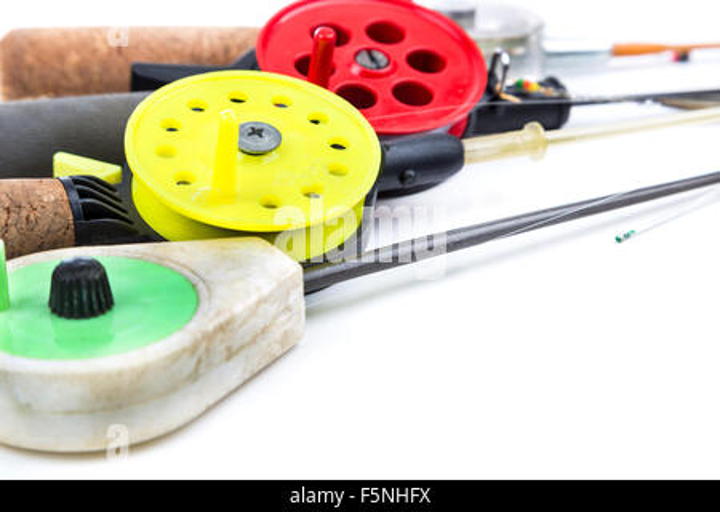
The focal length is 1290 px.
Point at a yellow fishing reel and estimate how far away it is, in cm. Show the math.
Pixel: (253, 160)
Endpoints: (125, 144), (378, 173)
Span in the image = sqrt((378 - 125)**2 + (173 - 144)**2) = 255 px
Real span ~ 6.4 cm
Depth = focal length * real span / span in the image = 1290 * 6.4 / 255 = 32.4 cm
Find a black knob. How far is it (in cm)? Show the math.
Pixel: (80, 288)
Endpoints: (50, 295), (109, 284)
Span in the image = sqrt((109 - 50)**2 + (295 - 284)**2) = 60 px
Real span ~ 1.3 cm
Depth = focal length * real span / span in the image = 1290 * 1.3 / 60 = 27.9 cm
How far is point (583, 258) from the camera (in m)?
0.36
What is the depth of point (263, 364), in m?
0.29
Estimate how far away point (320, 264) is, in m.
0.32
